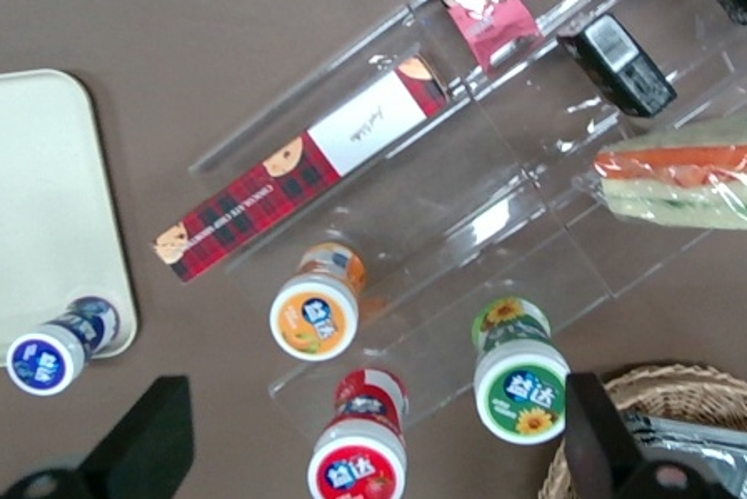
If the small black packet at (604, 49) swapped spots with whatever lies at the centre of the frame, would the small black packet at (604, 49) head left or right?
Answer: Left.
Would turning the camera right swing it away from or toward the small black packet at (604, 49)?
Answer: Toward.
